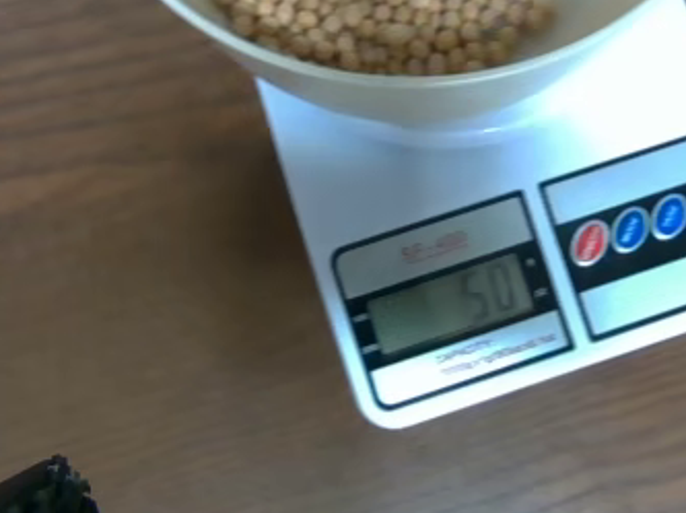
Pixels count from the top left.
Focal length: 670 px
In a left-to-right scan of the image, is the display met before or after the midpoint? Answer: after
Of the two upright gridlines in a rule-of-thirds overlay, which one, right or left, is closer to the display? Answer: right
